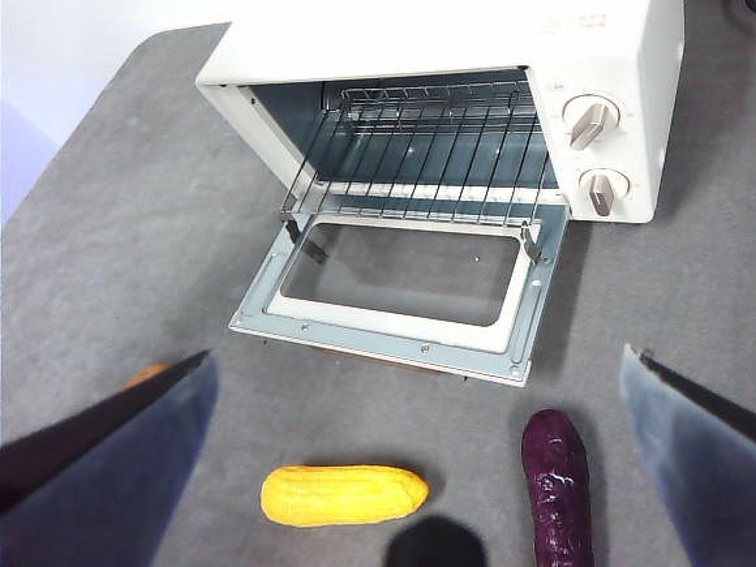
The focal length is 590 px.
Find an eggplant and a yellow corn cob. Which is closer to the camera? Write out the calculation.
Eggplant: at (554, 462), depth ~ 39.1 cm
Yellow corn cob: at (303, 495), depth ~ 43.9 cm
Compare the depths: 39.1 < 43.9
Closer: eggplant
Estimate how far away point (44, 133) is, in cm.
134.6
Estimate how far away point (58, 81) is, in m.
1.21
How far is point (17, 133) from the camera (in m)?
1.30
